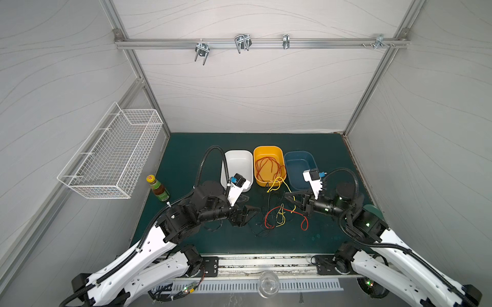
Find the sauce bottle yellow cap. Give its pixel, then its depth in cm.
(157, 189), 84.0 cm
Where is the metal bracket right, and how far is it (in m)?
(379, 41), 0.783 m
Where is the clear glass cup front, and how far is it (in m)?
(268, 285), 0.646 m
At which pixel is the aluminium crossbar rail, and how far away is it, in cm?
(234, 43), 68.5 cm
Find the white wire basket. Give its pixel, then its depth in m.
(110, 160), 0.697 m
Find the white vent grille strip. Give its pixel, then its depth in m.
(185, 287), 0.693 m
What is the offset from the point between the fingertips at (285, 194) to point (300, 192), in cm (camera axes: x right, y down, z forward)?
4.8, -1.6, -2.6
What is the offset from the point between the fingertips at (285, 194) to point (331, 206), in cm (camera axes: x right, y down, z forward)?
12.7, 1.7, -8.5
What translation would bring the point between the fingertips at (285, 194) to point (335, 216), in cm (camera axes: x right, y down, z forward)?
13.6, 4.3, -9.0
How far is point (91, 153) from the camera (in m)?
0.617
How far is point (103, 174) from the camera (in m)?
0.658
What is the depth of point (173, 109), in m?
1.111
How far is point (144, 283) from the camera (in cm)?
51.0
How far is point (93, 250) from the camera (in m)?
0.657
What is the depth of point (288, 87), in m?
1.003
